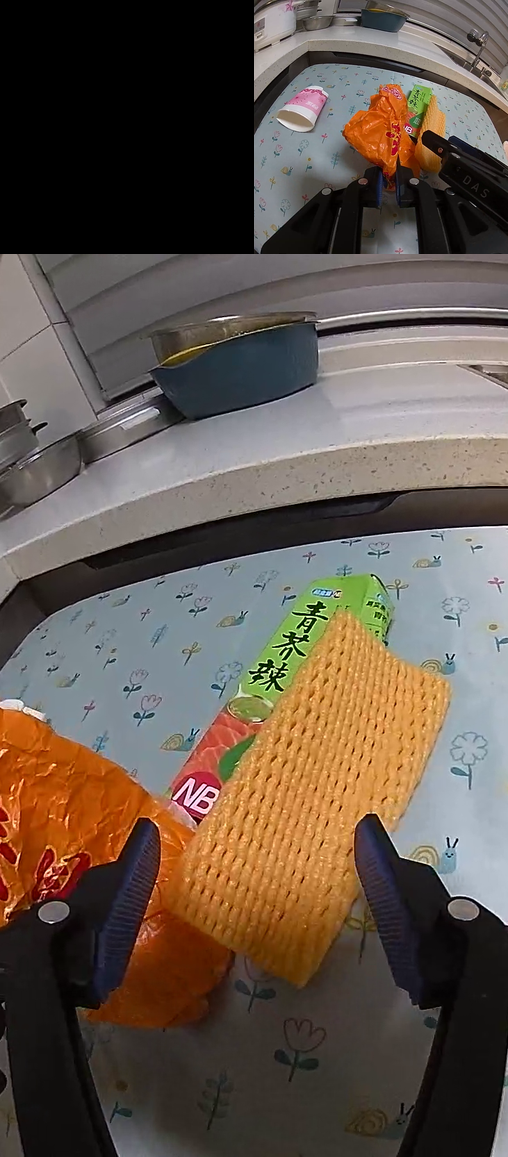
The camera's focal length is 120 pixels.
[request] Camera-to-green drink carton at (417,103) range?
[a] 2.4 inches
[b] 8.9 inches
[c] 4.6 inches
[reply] b
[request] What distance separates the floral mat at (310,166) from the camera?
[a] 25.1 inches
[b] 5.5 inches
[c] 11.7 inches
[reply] b
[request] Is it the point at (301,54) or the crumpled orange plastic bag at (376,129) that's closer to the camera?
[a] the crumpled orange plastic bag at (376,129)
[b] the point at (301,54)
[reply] a
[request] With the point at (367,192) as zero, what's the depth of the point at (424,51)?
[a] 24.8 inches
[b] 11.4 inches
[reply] b
